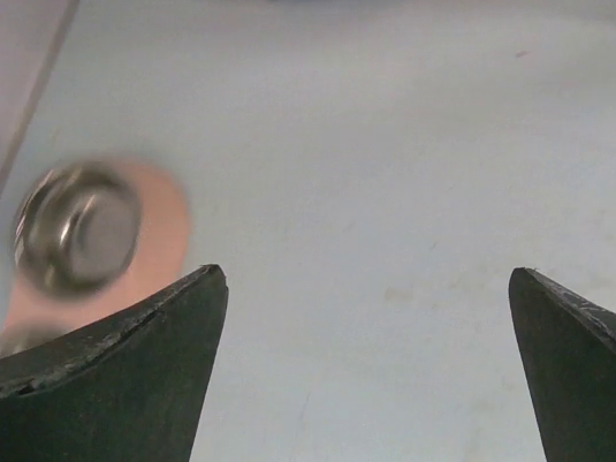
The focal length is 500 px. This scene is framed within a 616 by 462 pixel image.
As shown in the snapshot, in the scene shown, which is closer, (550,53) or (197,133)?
(550,53)

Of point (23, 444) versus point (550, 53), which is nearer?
point (23, 444)

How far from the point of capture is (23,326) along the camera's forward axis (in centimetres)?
48.1

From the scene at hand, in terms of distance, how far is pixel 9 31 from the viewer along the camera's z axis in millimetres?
558

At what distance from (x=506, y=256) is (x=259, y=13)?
347mm

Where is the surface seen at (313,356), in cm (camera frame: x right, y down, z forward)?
(0.7, 11.1, 44.5)

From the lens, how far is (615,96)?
0.396m

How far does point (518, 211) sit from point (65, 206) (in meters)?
0.429

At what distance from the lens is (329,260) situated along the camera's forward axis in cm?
45.3

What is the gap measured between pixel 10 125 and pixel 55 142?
6.4cm

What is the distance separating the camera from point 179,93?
0.529 meters

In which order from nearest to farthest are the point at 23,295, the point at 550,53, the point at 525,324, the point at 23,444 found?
the point at 23,444 < the point at 525,324 < the point at 550,53 < the point at 23,295

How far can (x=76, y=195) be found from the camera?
51.3 centimetres

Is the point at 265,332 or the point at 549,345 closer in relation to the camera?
the point at 549,345

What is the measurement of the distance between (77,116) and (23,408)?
0.558 m

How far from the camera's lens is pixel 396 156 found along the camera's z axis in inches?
17.63

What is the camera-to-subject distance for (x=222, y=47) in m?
0.522

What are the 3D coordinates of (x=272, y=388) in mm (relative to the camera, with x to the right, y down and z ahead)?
(-30, 140, 452)

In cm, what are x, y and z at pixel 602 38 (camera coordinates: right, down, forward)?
(26.3, -17.2, 40.6)

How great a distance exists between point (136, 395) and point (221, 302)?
5.6cm

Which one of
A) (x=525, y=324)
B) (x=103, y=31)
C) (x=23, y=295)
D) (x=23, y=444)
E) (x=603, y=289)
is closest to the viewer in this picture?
(x=23, y=444)

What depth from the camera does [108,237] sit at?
506mm

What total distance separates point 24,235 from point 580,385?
1.667ft
